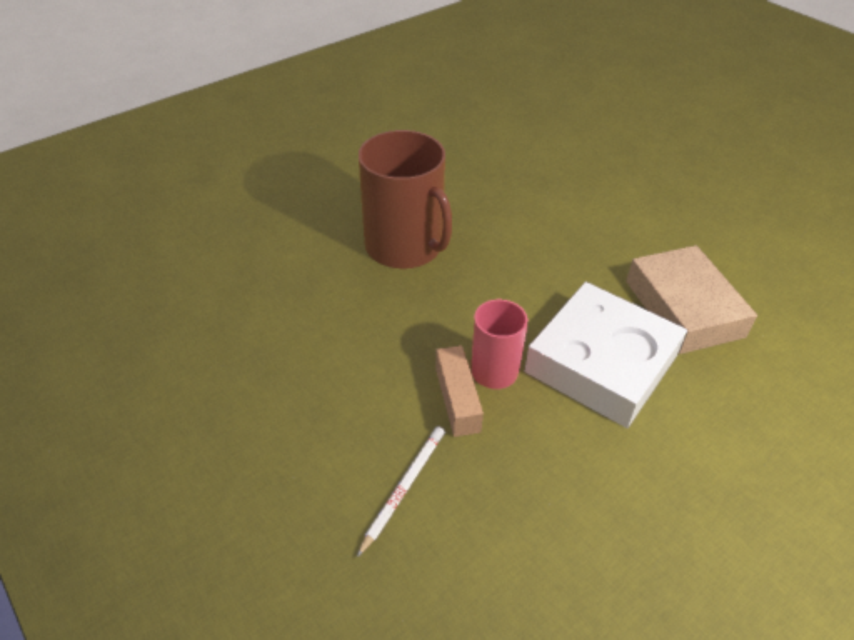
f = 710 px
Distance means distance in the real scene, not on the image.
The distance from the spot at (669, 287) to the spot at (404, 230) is 28 centimetres.
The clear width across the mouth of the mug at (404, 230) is 8 centimetres.
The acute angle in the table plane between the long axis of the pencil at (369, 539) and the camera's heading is 28 deg.
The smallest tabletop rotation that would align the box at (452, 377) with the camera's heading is 12 deg.
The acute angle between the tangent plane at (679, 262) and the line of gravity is 90 deg.
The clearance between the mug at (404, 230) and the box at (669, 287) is 19 centimetres.
